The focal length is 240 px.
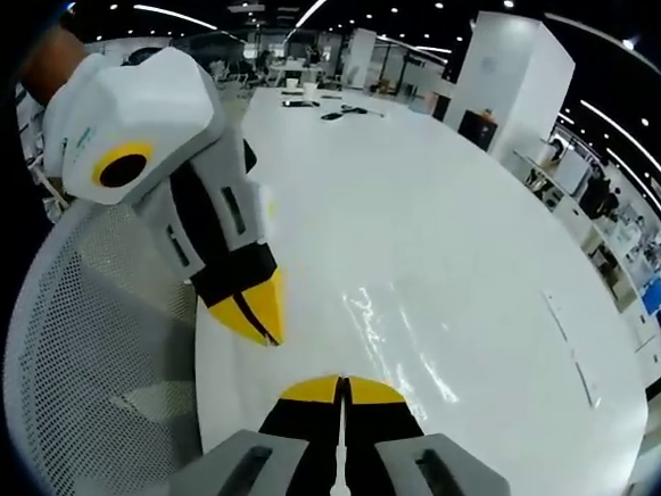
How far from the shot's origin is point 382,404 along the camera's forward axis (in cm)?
7.5

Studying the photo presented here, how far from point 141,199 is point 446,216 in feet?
1.583

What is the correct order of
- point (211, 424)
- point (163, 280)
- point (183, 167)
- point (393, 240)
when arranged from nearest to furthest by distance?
point (183, 167) → point (211, 424) → point (163, 280) → point (393, 240)

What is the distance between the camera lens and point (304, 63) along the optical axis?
3802 mm

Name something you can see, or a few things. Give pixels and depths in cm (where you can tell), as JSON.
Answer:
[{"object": "white table", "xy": [455, 263], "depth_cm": 34.9}, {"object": "clear plastic zip bag", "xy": [396, 338]}]

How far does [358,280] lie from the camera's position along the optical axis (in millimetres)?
294

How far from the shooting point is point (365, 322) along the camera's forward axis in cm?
25.3

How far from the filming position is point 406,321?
10.29 inches

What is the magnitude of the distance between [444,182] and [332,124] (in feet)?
1.393

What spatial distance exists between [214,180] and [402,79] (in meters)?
6.725

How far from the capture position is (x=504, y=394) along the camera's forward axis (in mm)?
196

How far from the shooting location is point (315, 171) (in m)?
0.475

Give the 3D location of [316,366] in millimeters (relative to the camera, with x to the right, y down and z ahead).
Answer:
(-14, 114, 210)

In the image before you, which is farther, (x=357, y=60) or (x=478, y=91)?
(x=357, y=60)

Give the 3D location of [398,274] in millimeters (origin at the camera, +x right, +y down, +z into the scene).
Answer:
(91, 36, 311)

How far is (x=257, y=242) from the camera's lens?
0.129 meters

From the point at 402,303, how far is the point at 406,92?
6.628 meters
